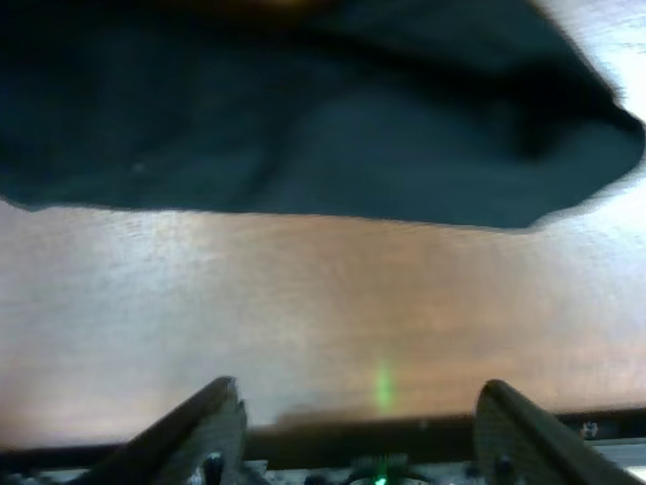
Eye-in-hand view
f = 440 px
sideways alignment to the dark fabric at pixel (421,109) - 1.9cm right.
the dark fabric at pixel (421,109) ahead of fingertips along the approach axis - 6.8cm.
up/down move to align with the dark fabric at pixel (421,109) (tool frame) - 5.2cm up.
